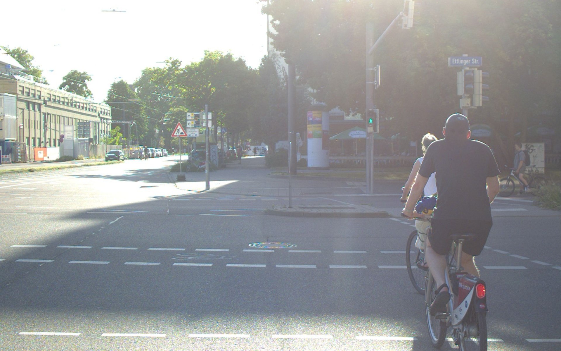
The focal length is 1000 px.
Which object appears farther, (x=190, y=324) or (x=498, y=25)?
(x=498, y=25)

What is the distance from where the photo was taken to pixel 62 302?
9924 millimetres

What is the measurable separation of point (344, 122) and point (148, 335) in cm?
6985

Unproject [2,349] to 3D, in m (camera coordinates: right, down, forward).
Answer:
(-2.11, 1.35, 7.68)

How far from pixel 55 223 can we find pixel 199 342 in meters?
11.5

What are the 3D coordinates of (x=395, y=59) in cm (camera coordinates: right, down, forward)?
(489, -467, 4186)

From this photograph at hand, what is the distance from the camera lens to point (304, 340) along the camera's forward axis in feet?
26.7

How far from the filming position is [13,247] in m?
14.9

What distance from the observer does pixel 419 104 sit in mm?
43887

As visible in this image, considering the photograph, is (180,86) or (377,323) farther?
(180,86)

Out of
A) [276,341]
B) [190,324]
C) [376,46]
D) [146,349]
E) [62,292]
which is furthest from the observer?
[376,46]

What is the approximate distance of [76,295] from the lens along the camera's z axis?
10.5 metres

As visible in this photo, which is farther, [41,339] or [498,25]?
[498,25]

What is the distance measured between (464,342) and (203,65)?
67.3 meters

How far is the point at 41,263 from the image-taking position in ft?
43.0

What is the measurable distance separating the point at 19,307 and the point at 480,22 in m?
32.6

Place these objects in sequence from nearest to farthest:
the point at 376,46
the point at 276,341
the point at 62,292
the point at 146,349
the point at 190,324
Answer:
the point at 146,349 → the point at 276,341 → the point at 190,324 → the point at 62,292 → the point at 376,46

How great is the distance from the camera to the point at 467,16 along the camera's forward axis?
130 ft

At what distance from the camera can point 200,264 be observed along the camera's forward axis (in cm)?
1339

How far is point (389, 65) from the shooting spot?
37.2m

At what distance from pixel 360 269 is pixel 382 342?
15.8ft

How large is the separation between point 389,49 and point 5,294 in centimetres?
3257

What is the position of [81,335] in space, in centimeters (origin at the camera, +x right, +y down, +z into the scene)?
(-163, 135, 830)
